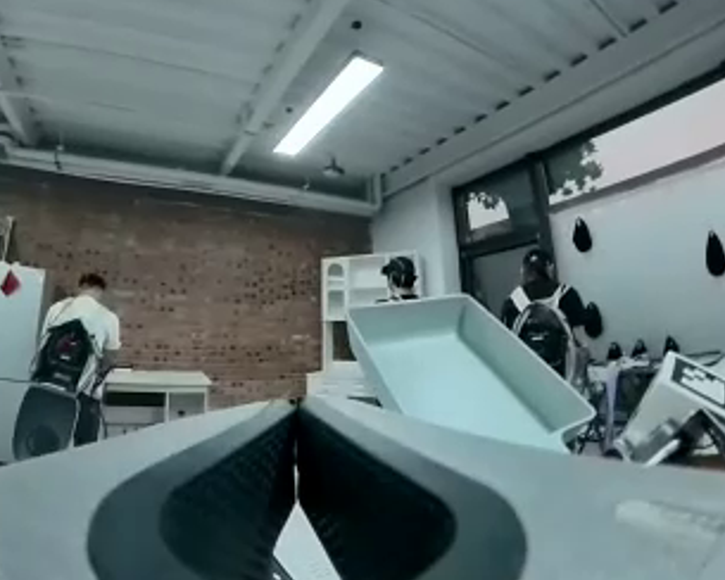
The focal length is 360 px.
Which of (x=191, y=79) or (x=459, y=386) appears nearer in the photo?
(x=459, y=386)

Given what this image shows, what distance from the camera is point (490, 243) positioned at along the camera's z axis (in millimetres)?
3562

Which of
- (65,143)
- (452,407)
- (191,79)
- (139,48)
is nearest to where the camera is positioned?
(452,407)

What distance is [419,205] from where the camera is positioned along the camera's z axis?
387.4 centimetres

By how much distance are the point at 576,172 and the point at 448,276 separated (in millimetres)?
1545

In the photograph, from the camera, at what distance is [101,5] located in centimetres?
130.4

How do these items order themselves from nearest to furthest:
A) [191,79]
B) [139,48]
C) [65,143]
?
[139,48] → [191,79] → [65,143]

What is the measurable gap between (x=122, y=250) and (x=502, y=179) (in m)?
3.770

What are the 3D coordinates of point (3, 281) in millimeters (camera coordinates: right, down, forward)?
(-2588, 58, 1876)

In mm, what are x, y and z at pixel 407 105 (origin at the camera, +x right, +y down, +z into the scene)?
(411, -1500, 2732)

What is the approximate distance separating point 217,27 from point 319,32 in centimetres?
67.9

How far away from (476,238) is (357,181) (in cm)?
162.1

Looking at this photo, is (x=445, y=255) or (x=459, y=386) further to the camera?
(x=445, y=255)

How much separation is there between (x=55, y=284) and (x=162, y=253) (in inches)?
41.57

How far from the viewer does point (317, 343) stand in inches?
161.10

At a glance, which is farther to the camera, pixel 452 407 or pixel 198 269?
pixel 198 269

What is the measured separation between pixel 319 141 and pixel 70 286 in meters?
2.750

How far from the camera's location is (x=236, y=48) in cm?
189.1

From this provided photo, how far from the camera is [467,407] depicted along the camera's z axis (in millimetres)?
356

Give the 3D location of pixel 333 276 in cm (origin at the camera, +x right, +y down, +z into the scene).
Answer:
(-30.6, -13.7, 390.2)

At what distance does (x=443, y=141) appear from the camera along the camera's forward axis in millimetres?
3383

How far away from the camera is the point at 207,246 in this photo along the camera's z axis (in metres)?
3.417

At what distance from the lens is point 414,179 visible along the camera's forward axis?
3.737 m
